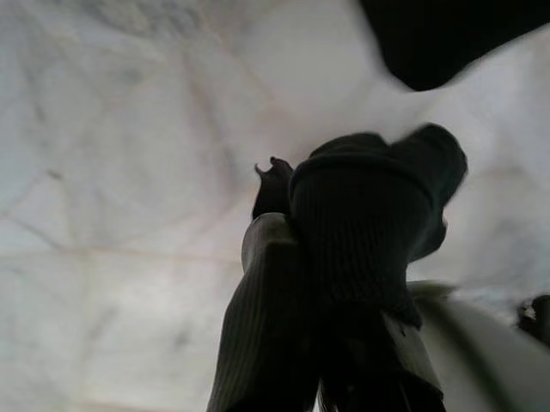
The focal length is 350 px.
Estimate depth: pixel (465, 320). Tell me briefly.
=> The camera sees pixel (465, 320) at a depth of 222 millimetres.
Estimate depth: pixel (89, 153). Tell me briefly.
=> The camera sees pixel (89, 153) at a depth of 809 millimetres.
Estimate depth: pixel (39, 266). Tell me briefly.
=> The camera sees pixel (39, 266) at a depth of 826 millimetres.
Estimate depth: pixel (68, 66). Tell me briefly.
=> The camera sees pixel (68, 66) at a depth of 830 millimetres.
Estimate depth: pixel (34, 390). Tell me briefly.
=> The camera sees pixel (34, 390) at a depth of 836 millimetres.
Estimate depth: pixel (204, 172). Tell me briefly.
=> The camera sees pixel (204, 172) at a depth of 711 millimetres.
